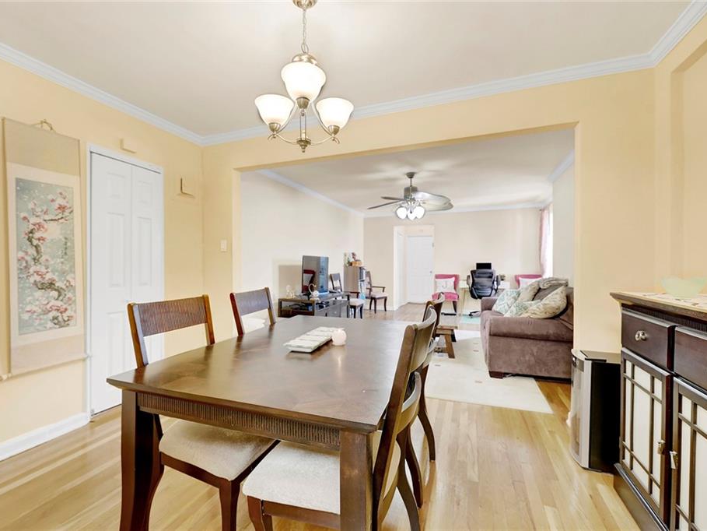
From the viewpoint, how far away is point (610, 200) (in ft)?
7.31

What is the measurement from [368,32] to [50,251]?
8.06 feet

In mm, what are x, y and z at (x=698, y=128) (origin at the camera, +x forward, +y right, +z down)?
(1877, 1887, -752)

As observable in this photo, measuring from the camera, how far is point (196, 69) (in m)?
2.21

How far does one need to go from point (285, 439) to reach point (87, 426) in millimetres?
2296

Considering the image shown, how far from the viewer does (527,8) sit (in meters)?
1.73

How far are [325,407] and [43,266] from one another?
2.32 meters

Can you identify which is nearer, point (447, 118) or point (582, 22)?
point (582, 22)

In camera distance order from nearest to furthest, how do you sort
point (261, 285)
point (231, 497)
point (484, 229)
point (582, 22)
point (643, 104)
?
point (231, 497) → point (582, 22) → point (643, 104) → point (261, 285) → point (484, 229)

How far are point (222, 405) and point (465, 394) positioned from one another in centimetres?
249

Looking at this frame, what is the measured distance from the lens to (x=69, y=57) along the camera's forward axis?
6.71 feet

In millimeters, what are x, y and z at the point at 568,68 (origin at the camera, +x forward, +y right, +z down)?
(2265, 1438, -1316)

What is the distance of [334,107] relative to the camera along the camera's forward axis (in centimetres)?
169

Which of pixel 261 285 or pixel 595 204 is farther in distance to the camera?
pixel 261 285

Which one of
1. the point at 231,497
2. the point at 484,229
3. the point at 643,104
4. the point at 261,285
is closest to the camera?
the point at 231,497

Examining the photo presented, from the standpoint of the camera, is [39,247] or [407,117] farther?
[407,117]

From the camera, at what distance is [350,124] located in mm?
2862

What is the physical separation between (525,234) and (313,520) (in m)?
7.78

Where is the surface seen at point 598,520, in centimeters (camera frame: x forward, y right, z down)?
(152, 110, 114)

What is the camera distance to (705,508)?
3.50 feet

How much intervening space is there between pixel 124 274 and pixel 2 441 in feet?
4.10

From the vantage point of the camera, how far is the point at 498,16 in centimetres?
178

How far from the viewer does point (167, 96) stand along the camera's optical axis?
2.57 metres
